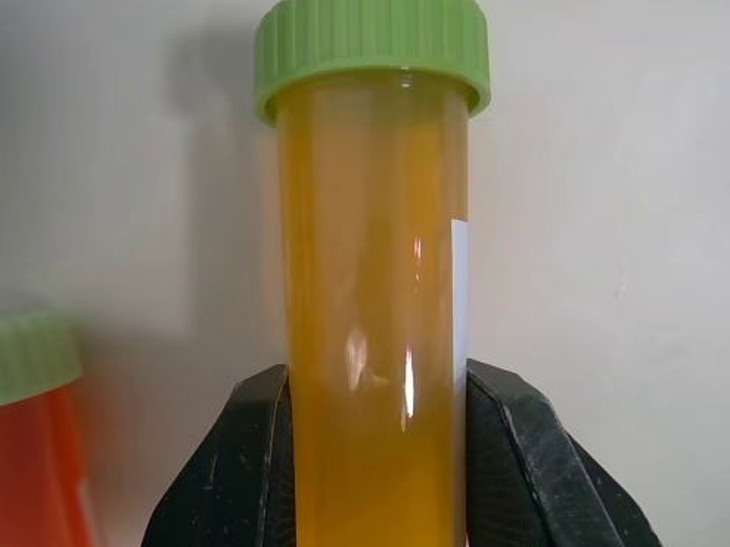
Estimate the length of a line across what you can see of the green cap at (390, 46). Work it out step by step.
True size ~ 3.3 cm
Opposite edges: (255, 52), (487, 42)
Size in the image = sqrt((487 - 255)**2 + (52 - 42)**2) = 232 px
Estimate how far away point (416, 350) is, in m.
0.081
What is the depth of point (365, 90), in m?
0.077
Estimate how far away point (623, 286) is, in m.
0.105
